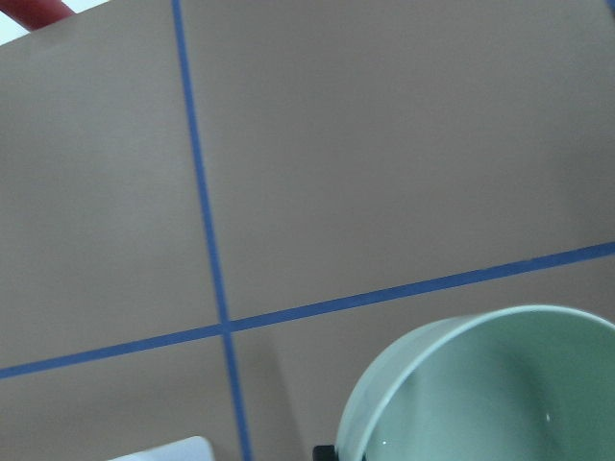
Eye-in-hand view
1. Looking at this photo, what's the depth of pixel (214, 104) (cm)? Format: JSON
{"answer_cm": 46.1}
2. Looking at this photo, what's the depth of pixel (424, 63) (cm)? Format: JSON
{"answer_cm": 41.1}
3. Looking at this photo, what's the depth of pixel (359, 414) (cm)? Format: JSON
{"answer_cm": 16.8}
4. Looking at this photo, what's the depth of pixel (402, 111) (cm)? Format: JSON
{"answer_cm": 40.8}
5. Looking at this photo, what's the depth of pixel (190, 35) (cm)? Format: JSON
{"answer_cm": 48.6}
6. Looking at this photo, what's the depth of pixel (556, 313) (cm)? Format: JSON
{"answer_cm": 18.1}
